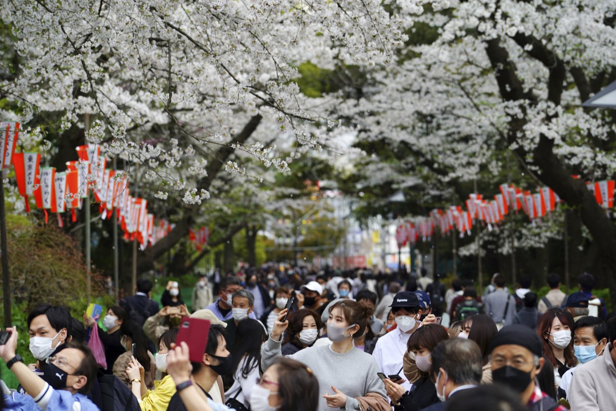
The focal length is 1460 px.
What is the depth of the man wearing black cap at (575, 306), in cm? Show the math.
Edge pixels: (576, 291), (576, 320)
True size ≈ 32.5 cm
Size in the image = 320 - 291 = 29 px
Depth = focal length · true size / size in the image = 1460 · 32.5 / 29 = 1636.2 cm
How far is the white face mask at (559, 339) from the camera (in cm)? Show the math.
Edge pixels: (550, 340), (570, 340)
True size ≈ 16.8 cm
Size in the image = 570 - 550 = 20 px
Depth = focal length · true size / size in the image = 1460 · 16.8 / 20 = 1226.4 cm
